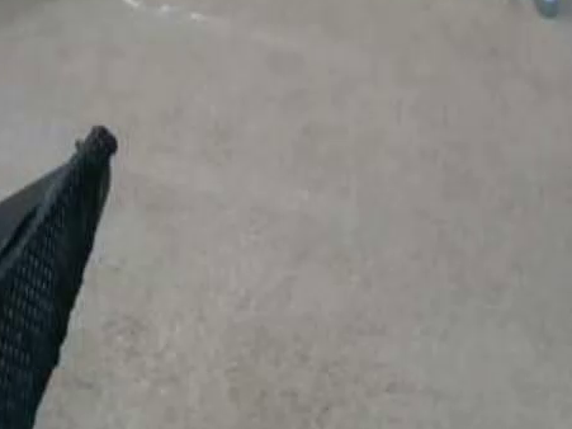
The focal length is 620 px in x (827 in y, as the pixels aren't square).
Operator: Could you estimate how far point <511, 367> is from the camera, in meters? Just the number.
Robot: 0.585
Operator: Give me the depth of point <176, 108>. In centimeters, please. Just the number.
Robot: 93.6
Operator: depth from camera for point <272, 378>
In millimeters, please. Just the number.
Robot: 577
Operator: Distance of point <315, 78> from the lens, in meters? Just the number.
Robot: 1.026
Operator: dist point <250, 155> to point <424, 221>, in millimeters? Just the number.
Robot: 246
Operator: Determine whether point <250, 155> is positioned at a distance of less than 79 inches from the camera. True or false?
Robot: True.
